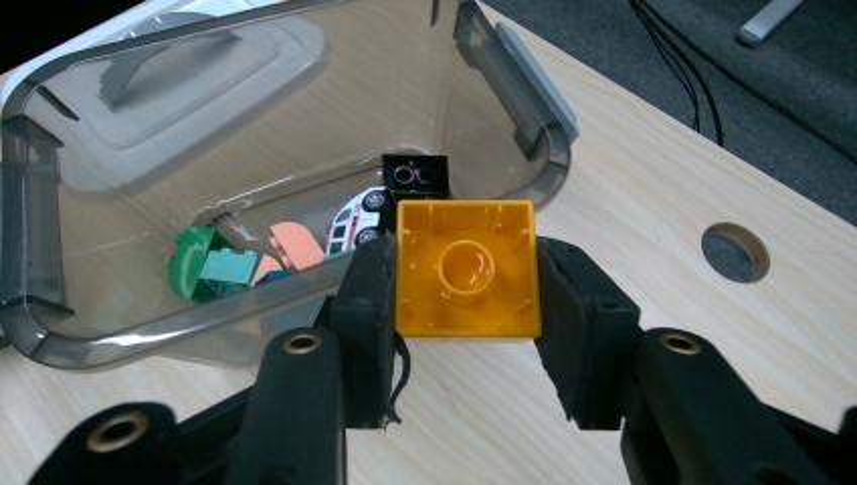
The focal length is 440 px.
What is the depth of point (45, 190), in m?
0.198
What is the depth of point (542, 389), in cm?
27.7
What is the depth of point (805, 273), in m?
0.318
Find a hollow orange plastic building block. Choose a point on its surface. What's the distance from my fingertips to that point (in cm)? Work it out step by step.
Where the fingertips would meet: pixel (462, 267), depth: about 11.2 cm
Hollow orange plastic building block: pixel (465, 251), depth: about 9.9 cm
Ahead = object depth - fingertip depth = 9.9 - 11.2 = -1.3 cm
Right of the fingertips: about 0.0 cm
Down from the fingertips: about -0.4 cm
Distance = sqrt(ahead^2 + right^2 + down^2) = sqrt((-1.3)^2 + 0.0^2 + (-0.4)^2) = 1.4 cm
